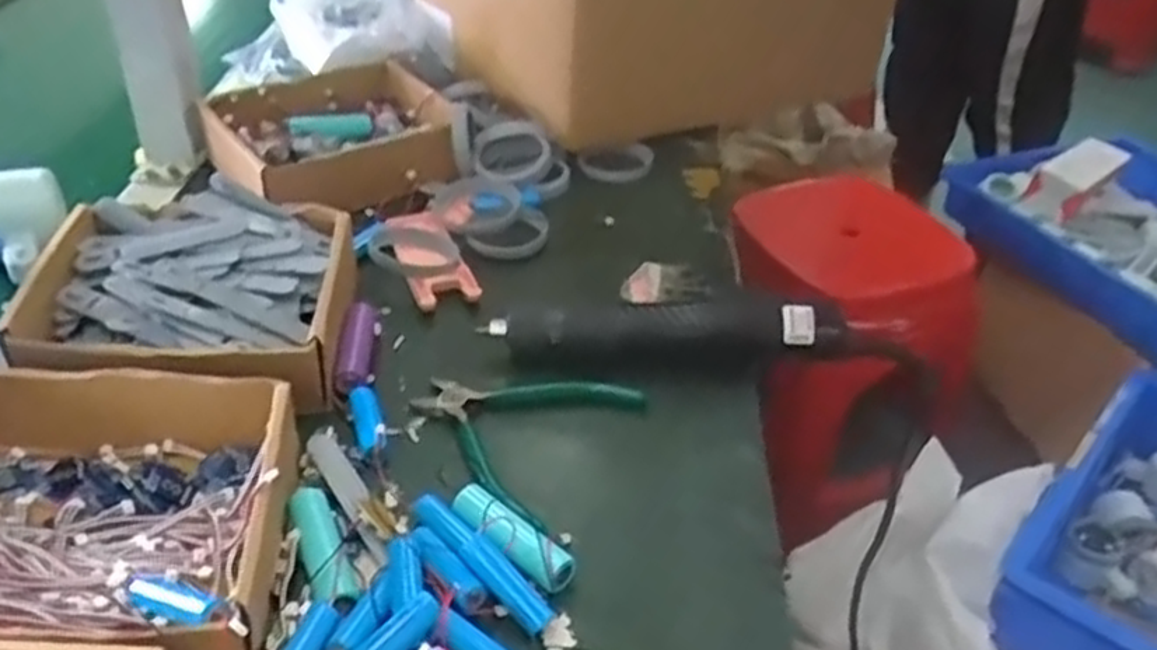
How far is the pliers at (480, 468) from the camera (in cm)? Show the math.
Edge pixels: (410, 404), (645, 397)
Real span parallel to the image plane ≈ 12.5 cm
Span in pixels = √((645 - 410)² + (404 - 397)²) = 235 px
Focal length ≈ 950 px
Distance from the camera = focal length × real span / span in pixels = 950 × 12.5 / 235 = 50.5 cm
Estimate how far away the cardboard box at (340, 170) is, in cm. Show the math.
Edge pixels: (211, 162), (456, 112)
Real span parallel to the image plane ≈ 18.7 cm
Span in pixels = √((456 - 211)² + (162 - 112)²) = 250 px
Distance from the camera = focal length × real span / span in pixels = 950 × 18.7 / 250 = 71.1 cm
